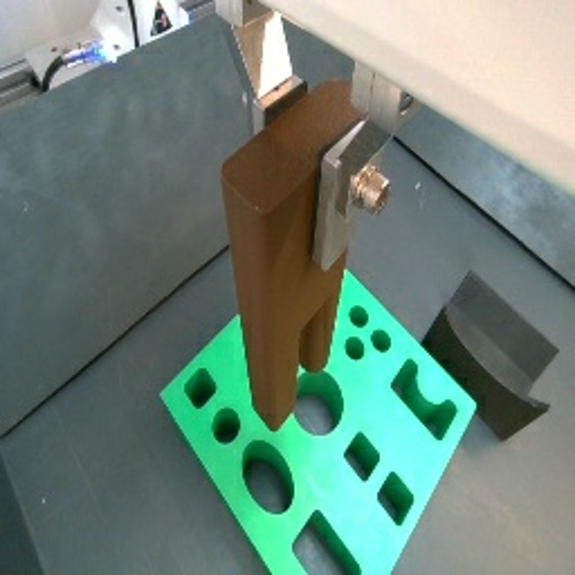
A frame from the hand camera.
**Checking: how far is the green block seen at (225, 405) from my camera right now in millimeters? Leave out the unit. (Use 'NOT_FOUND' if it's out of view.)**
348

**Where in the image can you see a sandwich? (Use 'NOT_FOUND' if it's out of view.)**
NOT_FOUND

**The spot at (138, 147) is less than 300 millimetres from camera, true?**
no

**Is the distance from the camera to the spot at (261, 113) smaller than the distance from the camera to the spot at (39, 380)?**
yes

